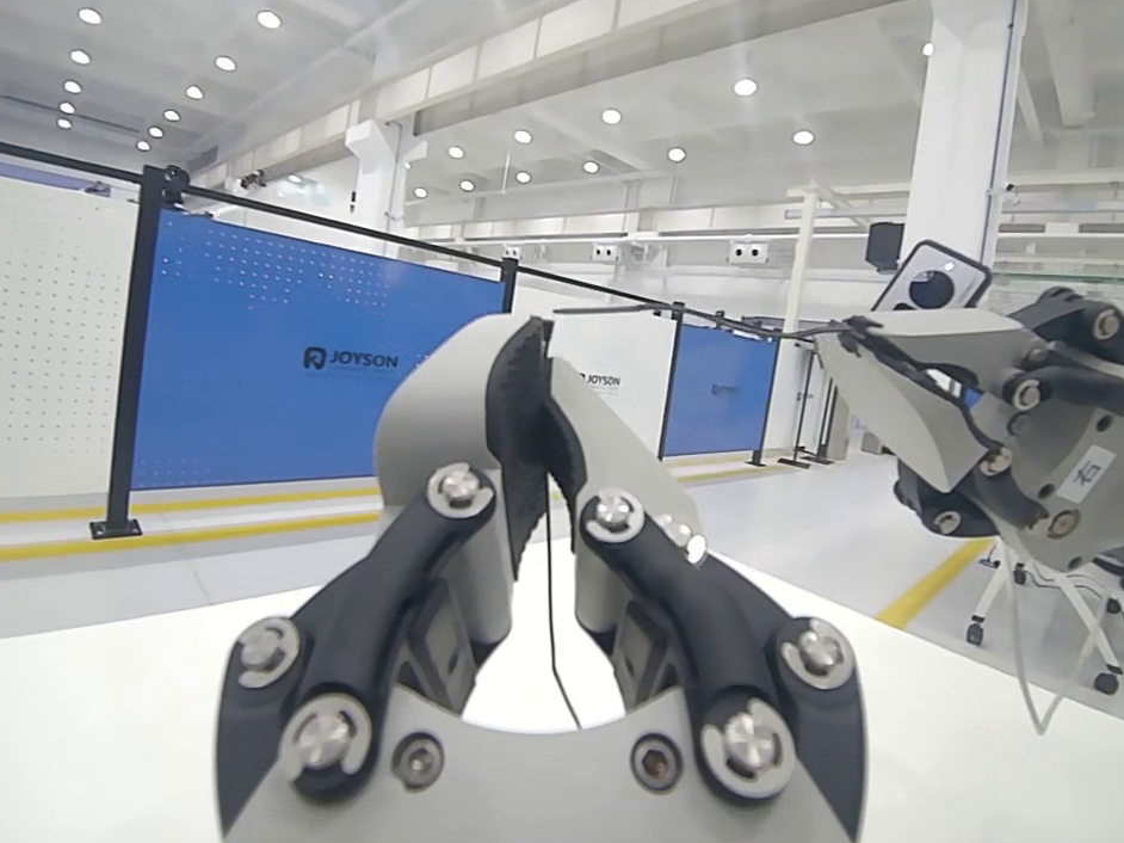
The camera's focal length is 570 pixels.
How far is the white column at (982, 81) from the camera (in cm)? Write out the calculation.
Actual size ≈ 46.5 cm
Endpoints: (926, 77), (1015, 84)
Apparent size = √((1015 - 926)² + (84 - 77)²) = 89 px
Distance = focal length × actual size / apparent size = 570 × 46.5 / 89 = 297.8 cm
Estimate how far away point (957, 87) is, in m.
3.15
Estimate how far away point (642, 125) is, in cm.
634.3
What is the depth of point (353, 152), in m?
6.70
